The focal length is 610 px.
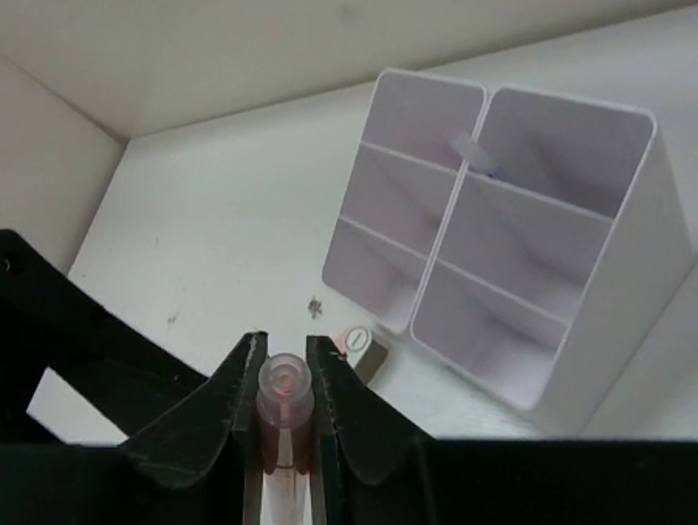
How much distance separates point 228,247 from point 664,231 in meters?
0.44

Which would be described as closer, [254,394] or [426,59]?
[254,394]

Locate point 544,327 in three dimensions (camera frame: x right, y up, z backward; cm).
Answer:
(11.0, -3.7, -36.0)

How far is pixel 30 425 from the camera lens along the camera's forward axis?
18.6cm

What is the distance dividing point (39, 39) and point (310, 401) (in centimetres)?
81.7

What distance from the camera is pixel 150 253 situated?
0.75 m

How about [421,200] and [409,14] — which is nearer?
[421,200]

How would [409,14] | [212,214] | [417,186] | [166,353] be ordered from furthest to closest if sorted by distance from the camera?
[212,214] → [409,14] → [417,186] → [166,353]

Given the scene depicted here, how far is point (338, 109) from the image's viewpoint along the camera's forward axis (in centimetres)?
66.6

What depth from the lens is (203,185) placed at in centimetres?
75.1

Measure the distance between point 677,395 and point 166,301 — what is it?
503 millimetres

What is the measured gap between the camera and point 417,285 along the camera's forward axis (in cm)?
49.3

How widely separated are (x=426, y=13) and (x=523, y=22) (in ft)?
0.28

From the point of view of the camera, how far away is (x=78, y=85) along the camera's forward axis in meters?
0.84

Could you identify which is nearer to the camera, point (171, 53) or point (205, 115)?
point (171, 53)

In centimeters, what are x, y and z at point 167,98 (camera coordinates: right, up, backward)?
(-24.6, 22.3, -80.7)

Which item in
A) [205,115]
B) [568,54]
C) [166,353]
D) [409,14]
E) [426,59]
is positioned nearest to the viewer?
[166,353]

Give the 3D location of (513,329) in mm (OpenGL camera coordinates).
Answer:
(110, -45, -426)

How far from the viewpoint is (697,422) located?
34.8 cm

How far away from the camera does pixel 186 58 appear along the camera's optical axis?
0.71 m

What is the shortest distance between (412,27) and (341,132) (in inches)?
4.96

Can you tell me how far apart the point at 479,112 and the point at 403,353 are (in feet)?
0.62

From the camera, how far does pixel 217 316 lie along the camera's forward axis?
2.012ft
